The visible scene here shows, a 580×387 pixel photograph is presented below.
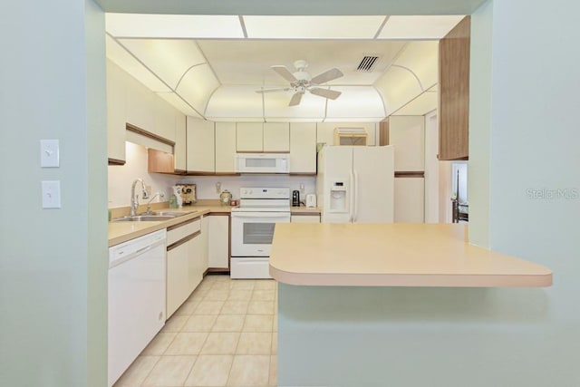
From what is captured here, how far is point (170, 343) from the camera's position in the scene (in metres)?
2.09

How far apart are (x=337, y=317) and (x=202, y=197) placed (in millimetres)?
3449

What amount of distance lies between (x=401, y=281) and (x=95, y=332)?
1237mm

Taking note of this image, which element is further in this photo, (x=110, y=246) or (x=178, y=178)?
(x=178, y=178)

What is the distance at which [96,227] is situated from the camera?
3.82ft

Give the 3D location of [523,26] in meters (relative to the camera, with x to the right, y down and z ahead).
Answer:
(0.91, -0.65, 1.08)

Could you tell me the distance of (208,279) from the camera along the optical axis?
3469 mm

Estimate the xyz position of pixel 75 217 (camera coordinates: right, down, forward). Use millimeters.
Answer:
(-853, 97, 1101)

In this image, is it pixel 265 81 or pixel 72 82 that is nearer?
pixel 72 82

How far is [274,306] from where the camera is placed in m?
2.70

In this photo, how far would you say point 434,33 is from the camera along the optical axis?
1744 millimetres

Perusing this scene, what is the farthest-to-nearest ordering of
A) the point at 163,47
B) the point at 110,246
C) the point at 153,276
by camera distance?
the point at 163,47 > the point at 153,276 > the point at 110,246

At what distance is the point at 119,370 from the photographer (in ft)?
5.21

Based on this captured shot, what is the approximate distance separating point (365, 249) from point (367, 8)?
3.36ft

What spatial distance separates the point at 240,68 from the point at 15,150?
2.39m

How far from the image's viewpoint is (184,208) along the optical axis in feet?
11.9

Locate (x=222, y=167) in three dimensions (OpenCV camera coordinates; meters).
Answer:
(-0.93, -0.36, 3.81)

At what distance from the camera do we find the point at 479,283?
78 centimetres

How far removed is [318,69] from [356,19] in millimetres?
1416

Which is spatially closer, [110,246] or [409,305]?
[409,305]

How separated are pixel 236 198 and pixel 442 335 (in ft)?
11.3

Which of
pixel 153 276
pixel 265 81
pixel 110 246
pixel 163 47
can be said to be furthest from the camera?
pixel 265 81

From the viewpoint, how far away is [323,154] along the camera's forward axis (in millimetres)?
3205
